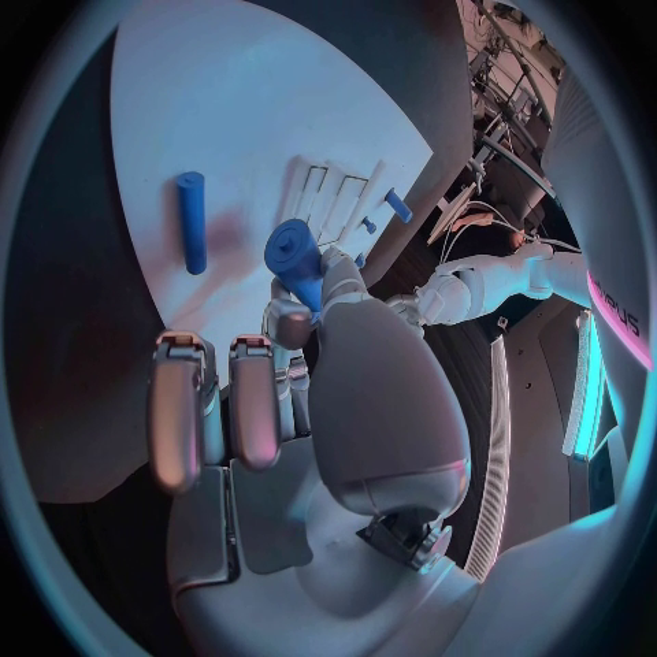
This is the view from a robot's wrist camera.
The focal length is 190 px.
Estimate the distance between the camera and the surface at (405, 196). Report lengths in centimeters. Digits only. 30.9
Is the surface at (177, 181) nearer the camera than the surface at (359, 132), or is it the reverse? surface at (177, 181)
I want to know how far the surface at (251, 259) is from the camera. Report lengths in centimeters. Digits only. 15.0
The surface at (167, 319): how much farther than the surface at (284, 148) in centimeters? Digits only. 2.1
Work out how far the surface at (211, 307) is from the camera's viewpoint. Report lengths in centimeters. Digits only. 15.2
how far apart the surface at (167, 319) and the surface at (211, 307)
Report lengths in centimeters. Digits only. 4.2
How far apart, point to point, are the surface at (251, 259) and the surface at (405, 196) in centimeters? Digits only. 32.0
